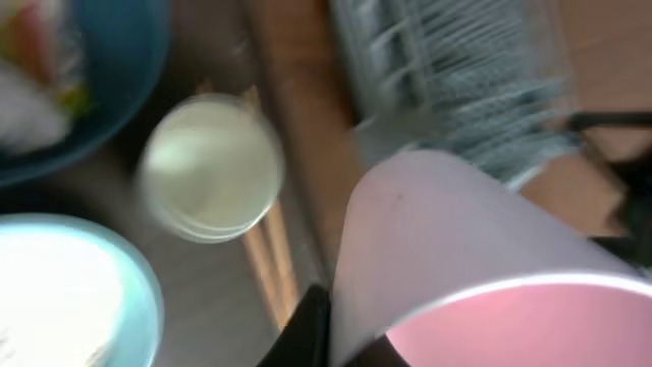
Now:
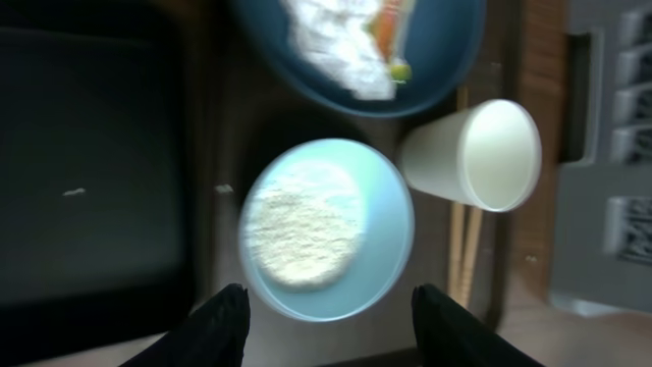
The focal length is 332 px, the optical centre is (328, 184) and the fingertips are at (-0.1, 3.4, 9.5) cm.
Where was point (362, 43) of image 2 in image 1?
out of view
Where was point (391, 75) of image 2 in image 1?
[62, 105]
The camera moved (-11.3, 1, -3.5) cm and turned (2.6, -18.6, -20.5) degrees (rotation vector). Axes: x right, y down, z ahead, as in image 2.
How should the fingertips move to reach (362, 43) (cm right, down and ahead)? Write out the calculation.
In image 1: out of view, so can't triangulate
Depth: about 23.9 cm
Right of the camera = (x - centre x) * depth / focal length = (362 - 328) * 23.9 / 332 = 2.4 cm
Down from the camera = (y - centre y) * depth / focal length = (43 - 184) * 23.9 / 332 = -10.2 cm
From the fingertips = (right, down, depth) - fingertips = (2.4, -10.2, 23.9) - (-0.1, 3.4, 9.5) = (2.5, -13.6, 14.4) cm
Is that point where the fingertips would close? no
